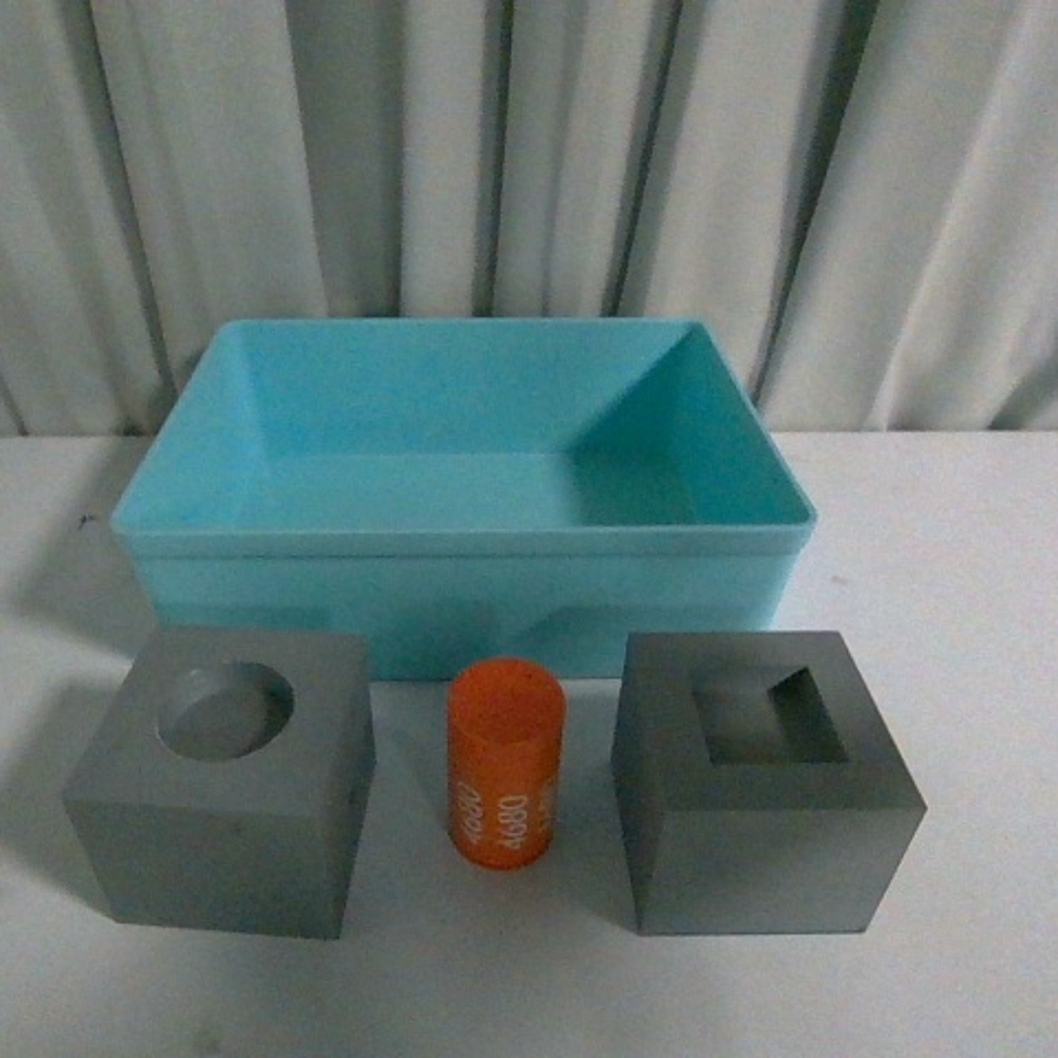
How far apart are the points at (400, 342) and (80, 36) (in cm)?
24.7
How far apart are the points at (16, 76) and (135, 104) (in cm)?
7.3
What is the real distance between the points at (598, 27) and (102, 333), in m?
0.36
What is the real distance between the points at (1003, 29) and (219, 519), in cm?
54.5
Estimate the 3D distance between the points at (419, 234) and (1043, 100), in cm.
36.8
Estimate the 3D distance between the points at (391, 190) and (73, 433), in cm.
31.3
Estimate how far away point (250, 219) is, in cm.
51.6
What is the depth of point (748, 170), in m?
0.54
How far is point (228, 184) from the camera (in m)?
0.51
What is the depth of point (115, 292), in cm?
56.1
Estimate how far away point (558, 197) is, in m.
0.54
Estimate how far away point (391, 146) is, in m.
0.52
